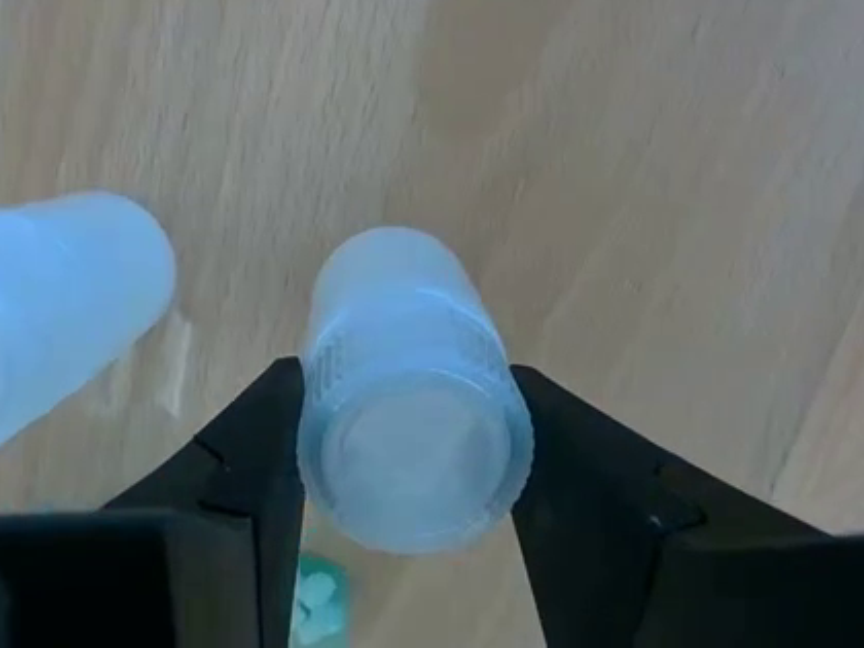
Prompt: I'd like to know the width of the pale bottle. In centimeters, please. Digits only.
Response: 2.8

